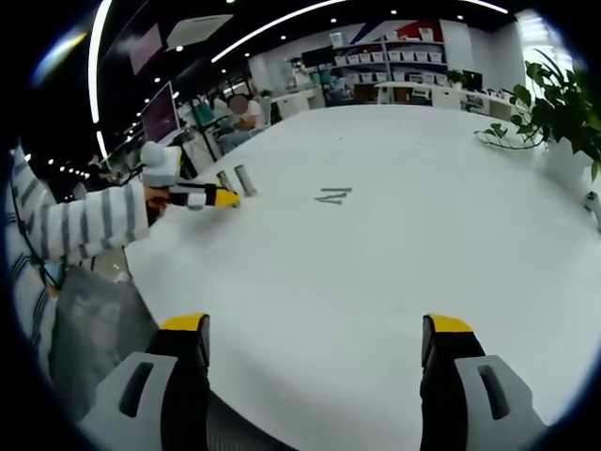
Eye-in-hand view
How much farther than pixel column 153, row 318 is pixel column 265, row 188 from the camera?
by 184 millimetres
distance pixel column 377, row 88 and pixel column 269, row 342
The distance is about 5431 millimetres.
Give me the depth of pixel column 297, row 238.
Pixel column 297, row 238 sits about 262 millimetres away.
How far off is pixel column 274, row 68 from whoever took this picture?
The camera is 4138 millimetres from pixel column 274, row 68.
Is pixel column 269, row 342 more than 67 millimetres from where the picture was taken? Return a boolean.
true
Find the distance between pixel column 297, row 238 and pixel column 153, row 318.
About 258 millimetres apart.
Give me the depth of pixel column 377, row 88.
3842 millimetres.
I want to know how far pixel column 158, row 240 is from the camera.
I'd say 371 millimetres.
